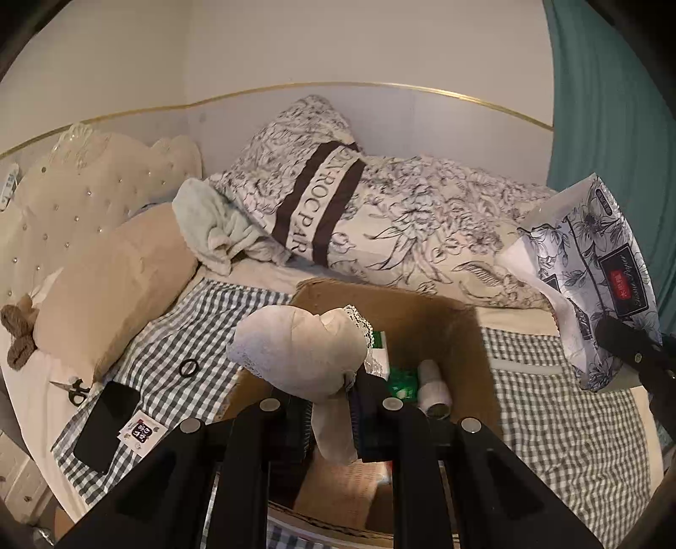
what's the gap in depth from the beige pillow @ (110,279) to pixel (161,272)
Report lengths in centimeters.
9.4

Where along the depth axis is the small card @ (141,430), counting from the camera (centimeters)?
26.0

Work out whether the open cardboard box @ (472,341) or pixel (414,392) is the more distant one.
pixel (414,392)

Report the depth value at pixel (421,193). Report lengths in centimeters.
55.6

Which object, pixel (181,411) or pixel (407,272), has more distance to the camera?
pixel (407,272)

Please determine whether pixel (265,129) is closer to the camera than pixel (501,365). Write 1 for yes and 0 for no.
0

